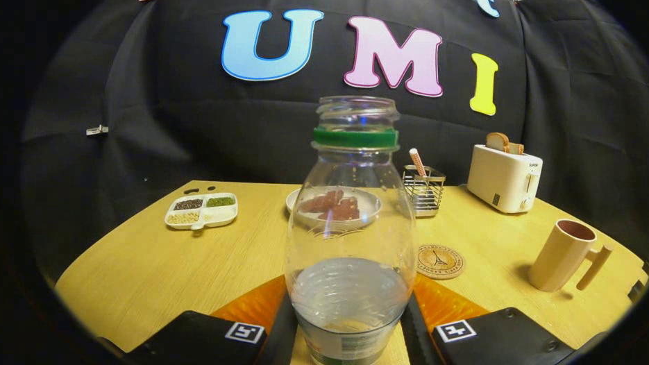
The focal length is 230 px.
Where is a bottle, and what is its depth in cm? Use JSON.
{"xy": [351, 252], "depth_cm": 8.2}
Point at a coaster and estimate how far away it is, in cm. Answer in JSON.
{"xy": [441, 261], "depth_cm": 28.1}
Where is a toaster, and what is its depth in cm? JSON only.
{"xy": [505, 173], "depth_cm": 47.4}
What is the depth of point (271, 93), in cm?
54.4
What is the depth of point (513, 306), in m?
0.18
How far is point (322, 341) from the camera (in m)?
0.09
